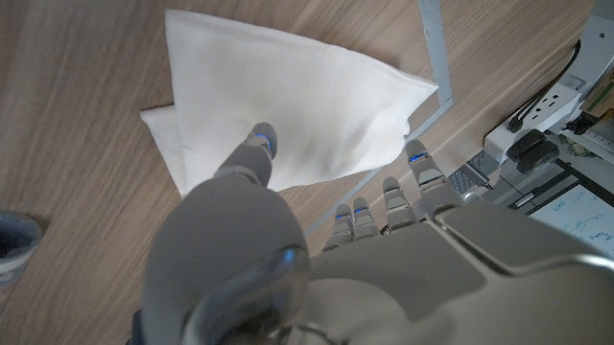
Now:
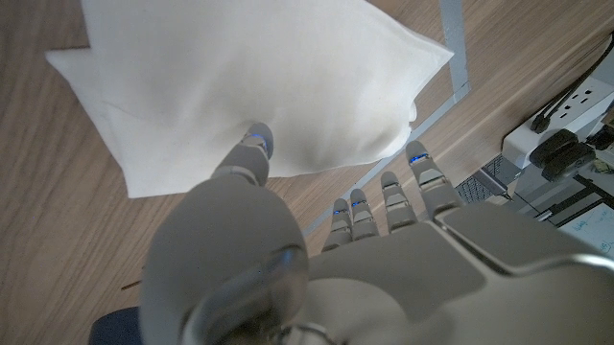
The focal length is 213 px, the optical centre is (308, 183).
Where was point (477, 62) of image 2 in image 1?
[459, 81]
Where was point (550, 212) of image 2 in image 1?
[532, 194]
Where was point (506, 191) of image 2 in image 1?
[487, 182]
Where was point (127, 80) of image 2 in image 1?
[194, 126]
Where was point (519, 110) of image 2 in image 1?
[498, 112]
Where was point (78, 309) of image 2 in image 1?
[125, 301]
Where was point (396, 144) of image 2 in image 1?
[393, 153]
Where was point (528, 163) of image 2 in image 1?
[505, 158]
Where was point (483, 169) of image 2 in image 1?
[468, 163]
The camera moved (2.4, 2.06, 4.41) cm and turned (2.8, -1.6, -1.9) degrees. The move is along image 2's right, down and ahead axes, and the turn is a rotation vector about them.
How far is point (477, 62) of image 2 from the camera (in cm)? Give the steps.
Match in image 1: (459, 81)
Lens distortion: small, but non-square pixels can throw off triangulation
Depth ≈ 23.9 cm
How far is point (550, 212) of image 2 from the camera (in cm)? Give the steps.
Match in image 1: (532, 194)
Lens distortion: small
Without the rotation = (532, 194) rotated by (-2.8, 1.6, 1.9) degrees = (545, 213)
Parallax in x = 545 - 550 = -5 px, too small to triangulate
Depth ≈ 140.5 cm
